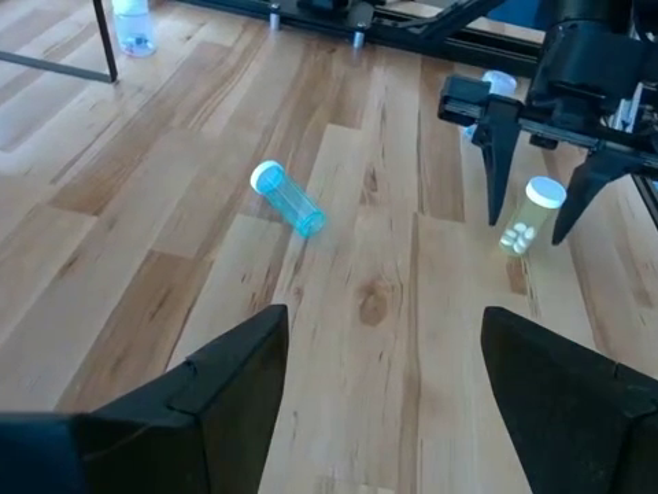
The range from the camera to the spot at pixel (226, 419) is 0.065 meters.
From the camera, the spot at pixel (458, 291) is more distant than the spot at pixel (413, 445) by 0.074 meters.
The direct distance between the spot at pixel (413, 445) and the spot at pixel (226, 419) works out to 0.200 meters.
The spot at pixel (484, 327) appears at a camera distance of 0.104 meters.
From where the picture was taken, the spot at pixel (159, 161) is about 0.364 meters away.
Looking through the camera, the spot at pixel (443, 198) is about 0.377 meters away.
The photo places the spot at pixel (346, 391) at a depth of 0.252 meters.
